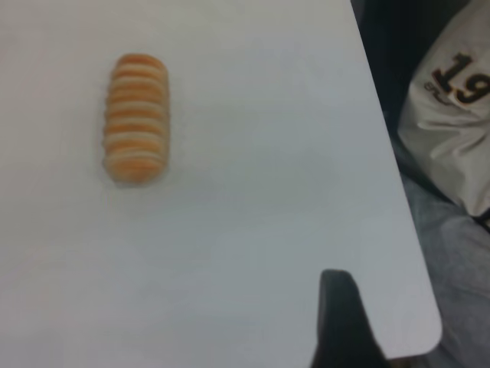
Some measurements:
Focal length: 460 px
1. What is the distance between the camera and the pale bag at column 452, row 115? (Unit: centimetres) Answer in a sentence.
The pale bag at column 452, row 115 is at a depth of 66.2 centimetres.
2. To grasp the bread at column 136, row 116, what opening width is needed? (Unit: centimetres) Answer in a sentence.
A gripper closing on the bread at column 136, row 116 needs an opening of about 6.3 centimetres.
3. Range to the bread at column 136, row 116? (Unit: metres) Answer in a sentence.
Seen from the camera, the bread at column 136, row 116 lies at a depth of 0.458 metres.
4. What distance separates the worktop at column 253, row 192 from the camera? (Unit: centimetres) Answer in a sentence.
The estimated depth of the worktop at column 253, row 192 from the camera is 48.7 centimetres.
